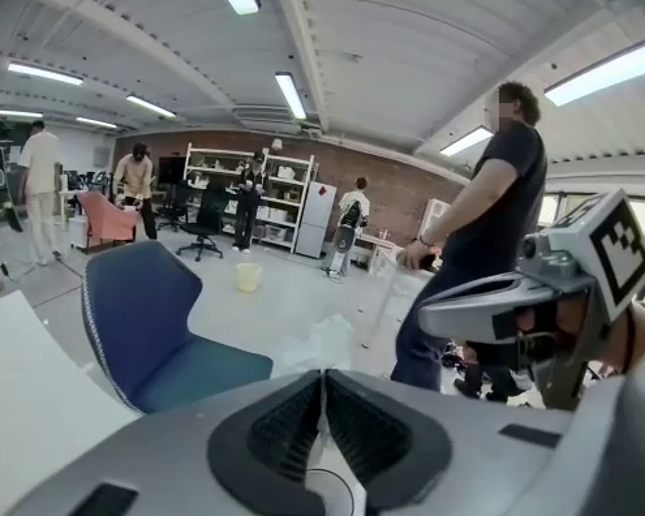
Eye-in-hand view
- Going by depth from the camera, is the spot at 381,330 the nearer one relative to the spot at 375,304?
- yes
- Estimate depth: the pale bucket seen at 246,278.
- Estimated at 1.96 metres.
- Pick the farther one: the spot at 228,164 or the spot at 219,218.
- The spot at 228,164 is more distant.
